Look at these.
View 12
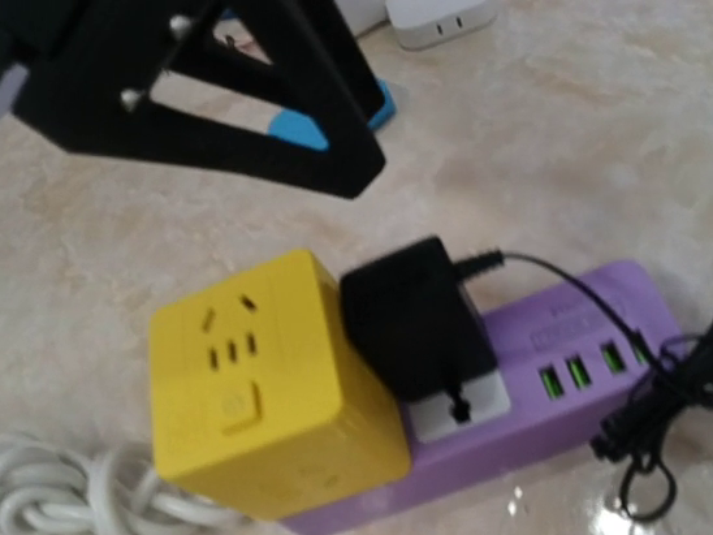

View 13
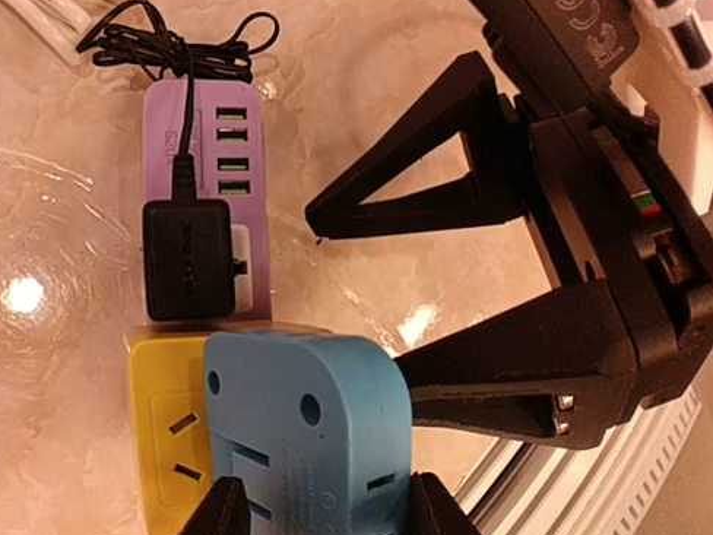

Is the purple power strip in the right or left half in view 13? left
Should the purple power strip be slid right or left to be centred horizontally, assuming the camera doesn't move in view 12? left
